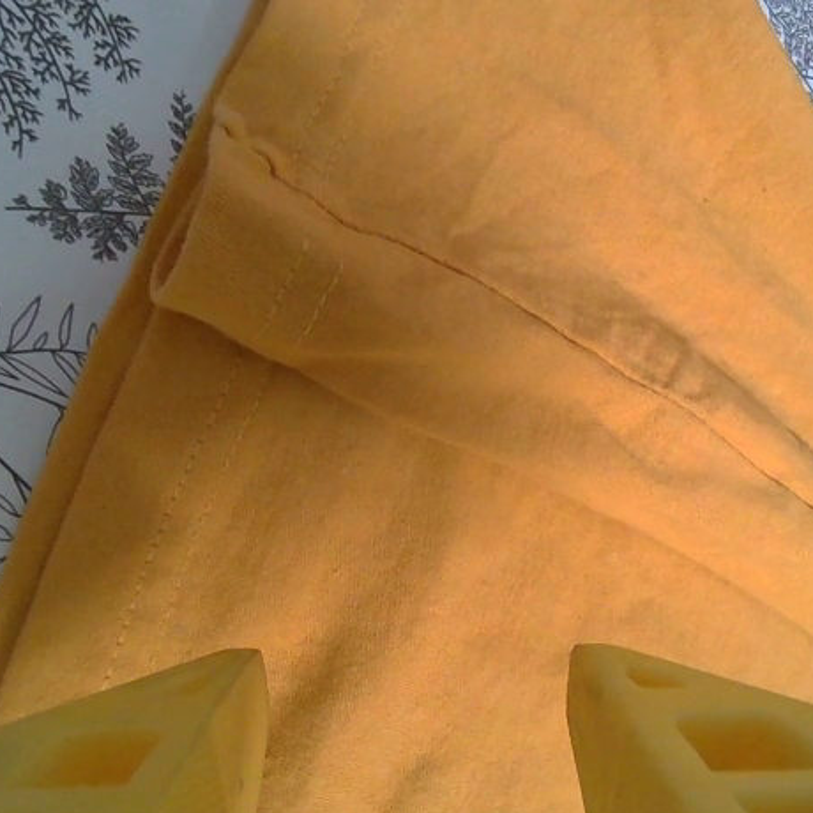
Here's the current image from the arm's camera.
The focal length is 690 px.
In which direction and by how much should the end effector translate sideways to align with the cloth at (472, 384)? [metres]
right by 0.012 m

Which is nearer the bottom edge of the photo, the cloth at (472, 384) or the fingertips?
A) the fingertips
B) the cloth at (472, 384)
A

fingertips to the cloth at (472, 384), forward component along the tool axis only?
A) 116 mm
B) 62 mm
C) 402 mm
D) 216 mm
B

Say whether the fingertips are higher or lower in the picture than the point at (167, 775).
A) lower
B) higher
B

